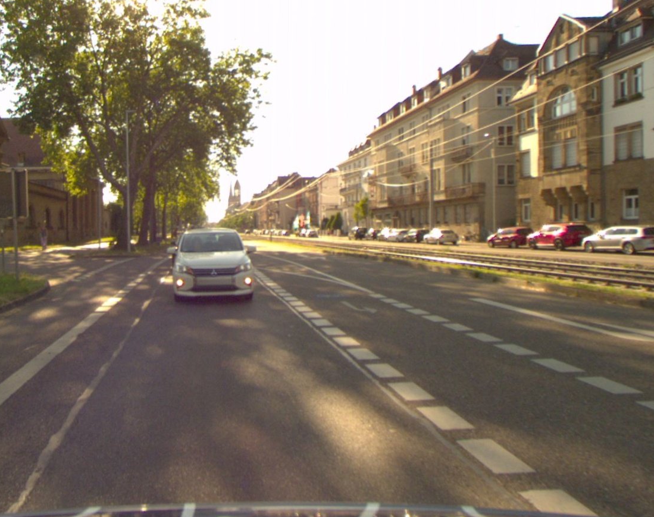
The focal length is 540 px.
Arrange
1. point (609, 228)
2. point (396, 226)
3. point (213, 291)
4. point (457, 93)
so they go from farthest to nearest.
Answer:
1. point (396, 226)
2. point (457, 93)
3. point (609, 228)
4. point (213, 291)

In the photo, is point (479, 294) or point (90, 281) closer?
point (479, 294)

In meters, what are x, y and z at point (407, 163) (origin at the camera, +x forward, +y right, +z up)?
(73.05, 9.03, 12.12)

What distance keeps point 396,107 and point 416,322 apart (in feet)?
237

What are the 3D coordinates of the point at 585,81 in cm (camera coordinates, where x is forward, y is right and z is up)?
(4039, 1598, 1169)

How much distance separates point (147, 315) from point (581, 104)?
38.2 metres

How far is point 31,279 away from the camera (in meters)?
14.1

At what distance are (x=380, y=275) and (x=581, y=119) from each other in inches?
1176

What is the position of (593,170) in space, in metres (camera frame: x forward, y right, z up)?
(40.58, 16.32, 5.85)

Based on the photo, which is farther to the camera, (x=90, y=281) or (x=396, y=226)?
(x=396, y=226)

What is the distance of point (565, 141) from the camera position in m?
42.8

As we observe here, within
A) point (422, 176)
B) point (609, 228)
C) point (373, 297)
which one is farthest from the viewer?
point (422, 176)

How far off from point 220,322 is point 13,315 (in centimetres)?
430

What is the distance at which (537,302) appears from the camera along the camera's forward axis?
11.7 metres

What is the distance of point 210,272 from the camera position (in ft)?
33.2

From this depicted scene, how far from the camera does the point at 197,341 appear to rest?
7.70 metres

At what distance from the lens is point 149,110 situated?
3611 centimetres

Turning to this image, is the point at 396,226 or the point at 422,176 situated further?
the point at 396,226

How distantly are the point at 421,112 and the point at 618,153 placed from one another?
31785 mm

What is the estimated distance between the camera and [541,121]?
45092mm

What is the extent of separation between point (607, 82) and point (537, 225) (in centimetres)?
1181

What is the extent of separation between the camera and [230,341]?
7749 mm

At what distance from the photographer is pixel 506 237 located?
142ft
